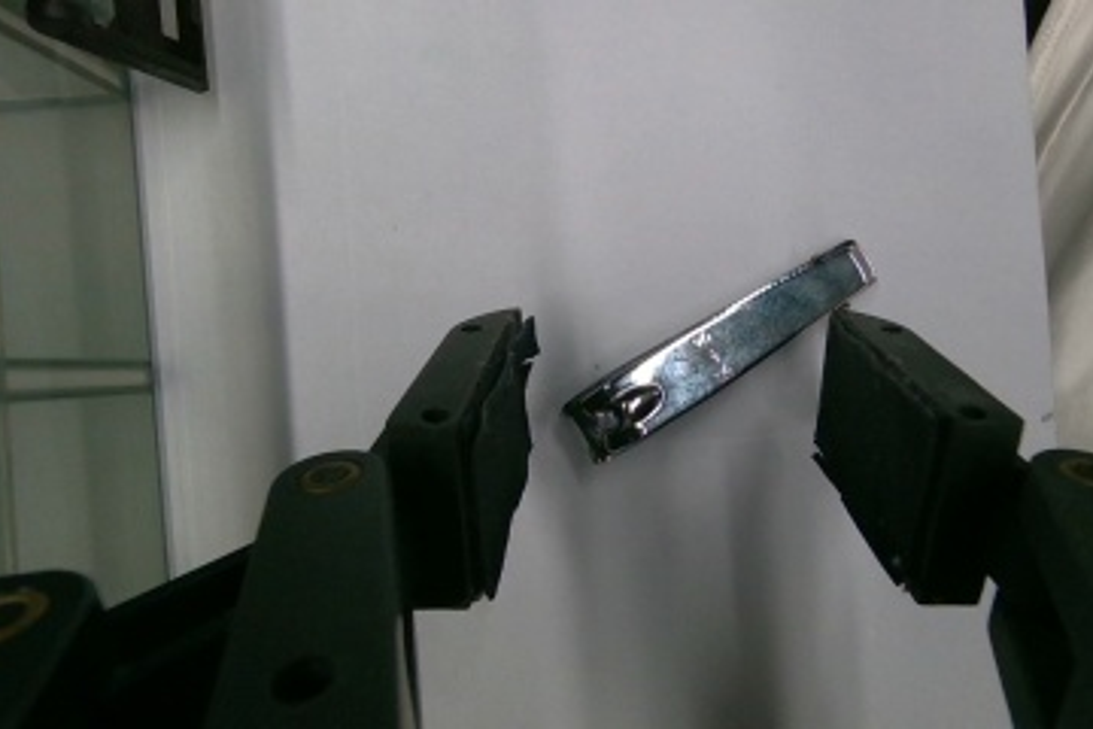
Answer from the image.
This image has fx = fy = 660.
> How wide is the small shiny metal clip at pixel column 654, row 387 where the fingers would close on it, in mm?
Just about 10 mm.
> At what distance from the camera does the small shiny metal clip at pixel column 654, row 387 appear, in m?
Roughly 0.104 m from the viewpoint.
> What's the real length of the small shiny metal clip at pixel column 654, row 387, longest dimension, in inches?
Around 2.2 in long.
